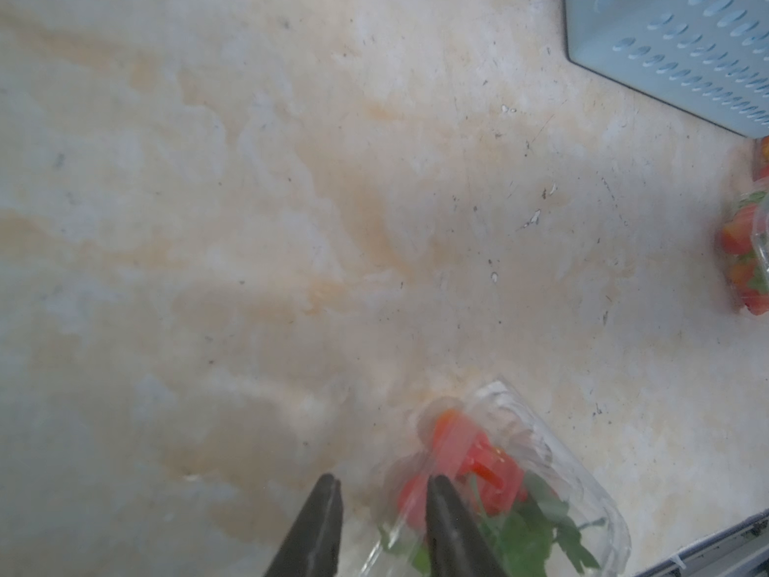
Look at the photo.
(1) gripper has to go left to reach the light blue perforated basket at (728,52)?
1) No
2) Yes
Solution: 1) No
(2) How far is the light blue perforated basket from the tool's pointing line, up or down, in the wrist camera image?
1) down by 11.5 centimeters
2) up by 11.5 centimeters
Solution: 2) up by 11.5 centimeters
(3) Can you tell how far the light blue perforated basket is from the camera?
1) 9.2 centimeters
2) 64.1 centimeters
3) 33.6 centimeters
4) 17.6 centimeters
Solution: 4) 17.6 centimeters
